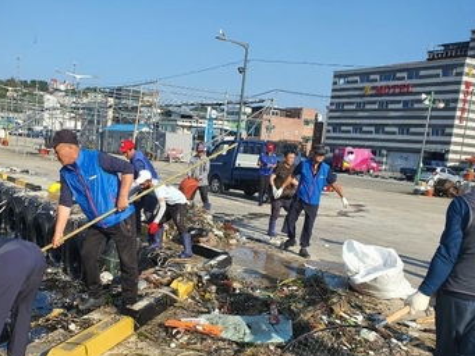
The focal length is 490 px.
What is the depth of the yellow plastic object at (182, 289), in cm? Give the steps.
Endpoints: (176, 278), (190, 295)
True span ≈ 25.7 cm
Span in pixels = sqrt((190 - 176)^2 + (295 - 278)^2) = 22 px
Depth = focal length * true span / span in pixels = 490 * 25.7 / 22 = 572.4 cm
